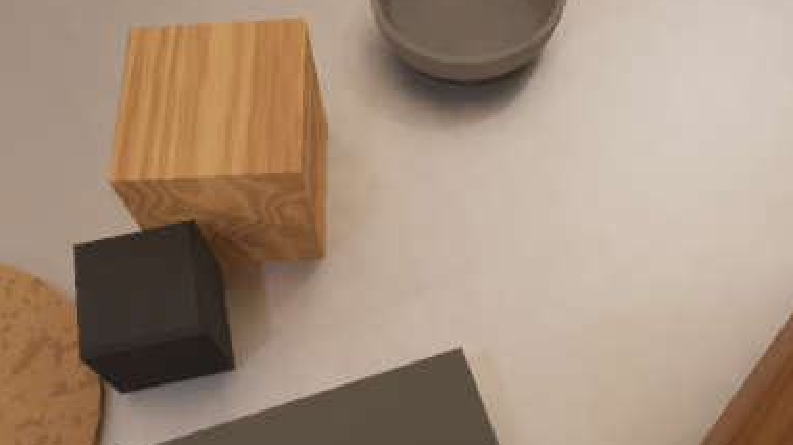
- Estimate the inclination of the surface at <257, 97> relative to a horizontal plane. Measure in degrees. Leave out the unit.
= 0
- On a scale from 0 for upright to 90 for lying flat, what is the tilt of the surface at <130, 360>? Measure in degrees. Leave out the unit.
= 0
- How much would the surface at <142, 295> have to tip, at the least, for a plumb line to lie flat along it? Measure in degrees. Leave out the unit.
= 90
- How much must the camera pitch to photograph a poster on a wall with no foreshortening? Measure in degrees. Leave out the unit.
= 61
